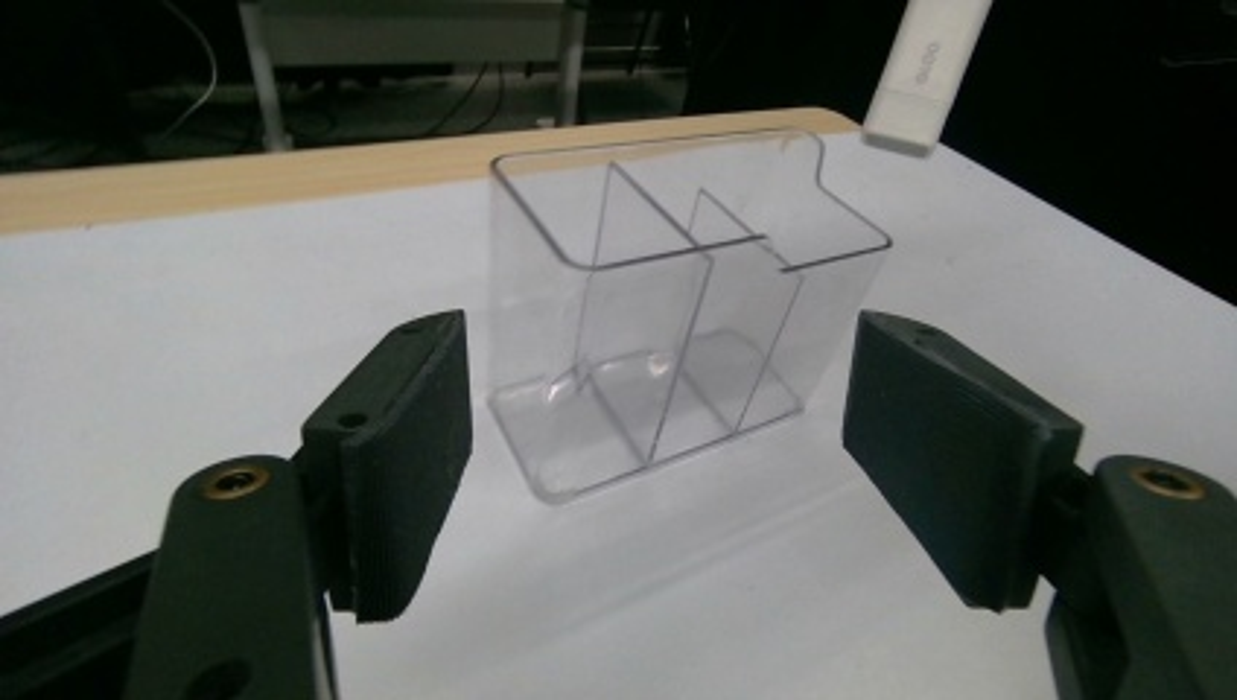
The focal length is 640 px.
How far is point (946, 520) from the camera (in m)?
0.082
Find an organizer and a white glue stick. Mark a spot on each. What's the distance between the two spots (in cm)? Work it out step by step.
Organizer: pixel (684, 263), depth ≈ 17.0 cm
White glue stick: pixel (894, 132), depth ≈ 17.5 cm
Offset in the image plane ≈ 7.0 cm
Depth offset = 17.5 - 17.0 = 0.5 cm
Straight-line distance = √(offset in the image plane² + depth offset²) = √(7.0² + 0.5²) = 7.0 cm
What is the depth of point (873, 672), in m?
0.195
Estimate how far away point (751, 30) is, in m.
1.257
